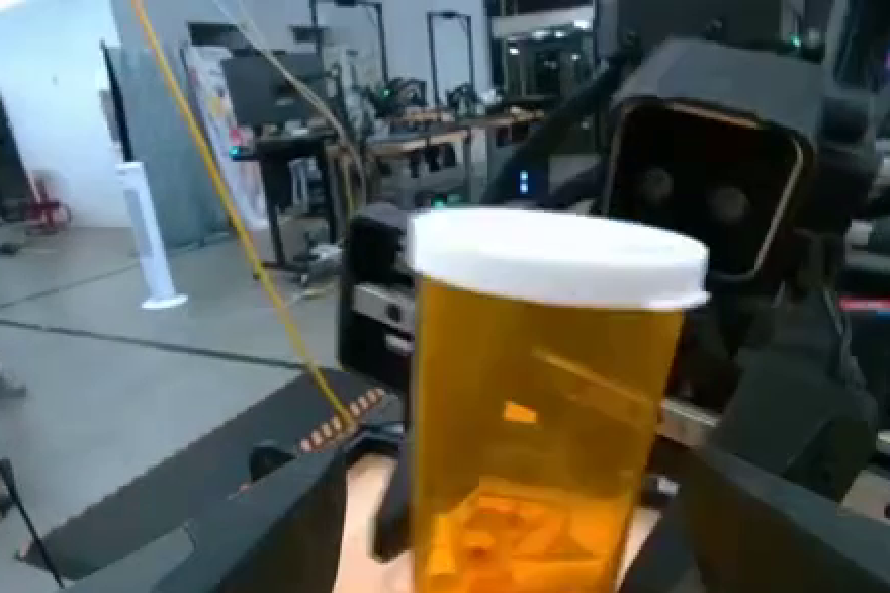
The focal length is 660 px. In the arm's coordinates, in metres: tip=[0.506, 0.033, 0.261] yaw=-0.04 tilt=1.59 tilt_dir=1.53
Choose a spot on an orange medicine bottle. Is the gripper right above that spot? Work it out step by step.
Orange medicine bottle: pixel (557, 294)
Spot straight below the gripper: (512, 484)
Error right in the picture ~ 0.006 m
Error up in the picture ~ -0.011 m, after correcting for the viewing angle (in raw pixels, the point is above the landing spot)
Picture right, in the arm's axes = (cos(yaw), sin(yaw)) = (cos(-0.04), sin(-0.04)) = (0.999, -0.040)
Picture up, in the arm's axes = (-sin(yaw), cos(yaw)) = (0.040, 0.999)
Move = error right * picture right + error up * picture up = 0.006 * (0.999, -0.040) + (-0.011) * (0.040, 0.999) = (0.006, -0.011) m
New position = tip + move = (0.506, 0.033) + (0.006, -0.011) = (0.512, 0.022) m
Length of the move = sqrt(0.006**2 + (-0.011)**2) = 0.013 m
Lined up (within 0.02 m)? 0.013 < 0.02, so yes
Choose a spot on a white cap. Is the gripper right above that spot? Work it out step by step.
White cap: pixel (539, 256)
Spot straight below the gripper: (512, 484)
Error right in the picture ~ 0.004 m
Error up in the picture ~ -0.009 m, after correcting for the viewing angle (in raw pixels, the point is above the landing spot)
Picture right, in the arm's axes = (cos(yaw), sin(yaw)) = (cos(-0.04), sin(-0.04)) = (0.999, -0.040)
Picture up, in the arm's axes = (-sin(yaw), cos(yaw)) = (0.040, 0.999)
Move = error right * picture right + error up * picture up = 0.004 * (0.999, -0.040) + (-0.009) * (0.040, 0.999) = (0.004, -0.009) m
New position = tip + move = (0.506, 0.033) + (0.004, -0.009) = (0.510, 0.024) m
Length of the move = sqrt(0.004**2 + (-0.009)**2) = 0.010 m
Lined up (within 0.02 m)? 0.010 < 0.02, so yes
